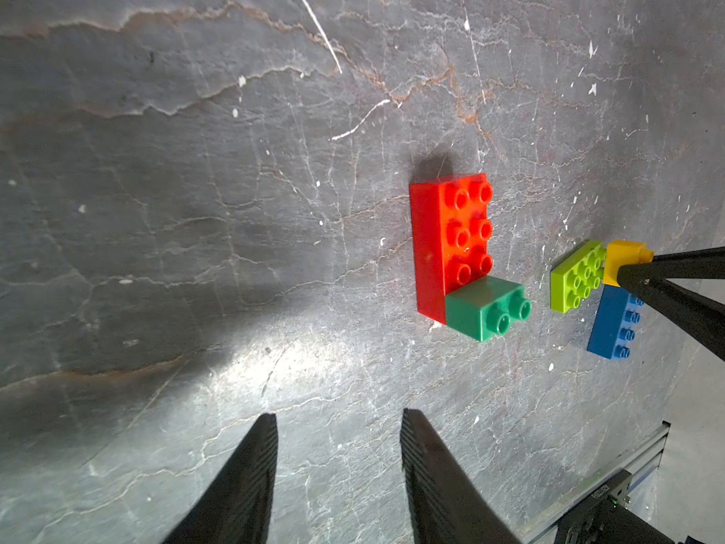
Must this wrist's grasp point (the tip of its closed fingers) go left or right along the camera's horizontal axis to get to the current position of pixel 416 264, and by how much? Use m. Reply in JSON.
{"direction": "right", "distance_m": 0.034}

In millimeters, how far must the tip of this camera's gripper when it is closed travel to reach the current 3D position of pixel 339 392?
50

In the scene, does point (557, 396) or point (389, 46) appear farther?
point (557, 396)

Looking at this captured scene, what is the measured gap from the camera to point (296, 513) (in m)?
0.145

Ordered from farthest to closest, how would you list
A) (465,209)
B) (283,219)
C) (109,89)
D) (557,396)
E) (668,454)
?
(668,454)
(557,396)
(465,209)
(283,219)
(109,89)

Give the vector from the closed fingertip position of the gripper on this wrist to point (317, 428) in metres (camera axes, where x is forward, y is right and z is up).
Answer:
(0.046, -0.014, -0.020)

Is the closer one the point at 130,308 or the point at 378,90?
the point at 130,308

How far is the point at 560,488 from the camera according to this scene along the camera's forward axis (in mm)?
345

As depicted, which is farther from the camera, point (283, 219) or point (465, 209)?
point (465, 209)

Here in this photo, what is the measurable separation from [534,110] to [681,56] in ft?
0.825

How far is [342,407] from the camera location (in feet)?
0.488

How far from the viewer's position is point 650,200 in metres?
0.335

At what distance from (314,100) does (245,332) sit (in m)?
0.086

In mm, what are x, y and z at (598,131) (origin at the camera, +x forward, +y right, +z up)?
(244, 179, 101)

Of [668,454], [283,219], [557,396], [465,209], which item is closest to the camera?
[283,219]

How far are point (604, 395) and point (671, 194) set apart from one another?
0.227 meters

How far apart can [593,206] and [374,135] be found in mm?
227

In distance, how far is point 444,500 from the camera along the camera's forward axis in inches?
2.55

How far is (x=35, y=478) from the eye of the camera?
85mm

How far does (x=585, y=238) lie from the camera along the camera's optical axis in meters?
0.265

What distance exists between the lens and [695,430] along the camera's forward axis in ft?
1.913

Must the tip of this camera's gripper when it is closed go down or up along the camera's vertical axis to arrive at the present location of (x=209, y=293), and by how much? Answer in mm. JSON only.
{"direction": "up", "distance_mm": 41}

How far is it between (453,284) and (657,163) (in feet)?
1.080

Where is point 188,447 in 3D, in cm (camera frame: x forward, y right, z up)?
(11.0, -6.5, -6.1)

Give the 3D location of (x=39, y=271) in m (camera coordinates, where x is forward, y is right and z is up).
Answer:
(0.076, -0.089, 0.000)

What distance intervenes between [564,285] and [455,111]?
0.520 feet

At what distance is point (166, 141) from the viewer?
87 mm
